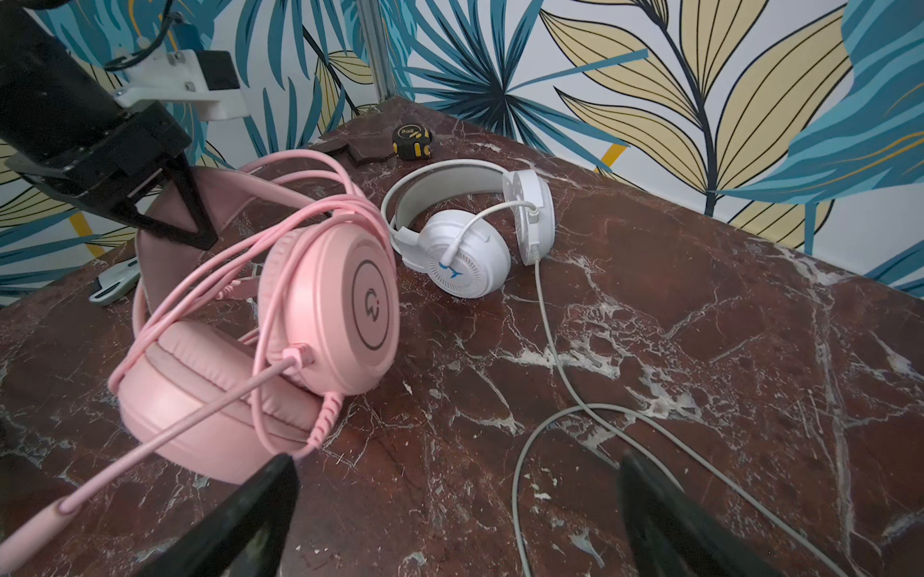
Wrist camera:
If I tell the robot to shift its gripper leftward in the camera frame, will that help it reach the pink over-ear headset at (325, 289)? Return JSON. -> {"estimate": "yes"}
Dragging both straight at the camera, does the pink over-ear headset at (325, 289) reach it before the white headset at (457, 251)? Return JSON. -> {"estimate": "yes"}
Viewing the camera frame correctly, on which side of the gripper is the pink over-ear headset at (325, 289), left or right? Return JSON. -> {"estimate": "left"}
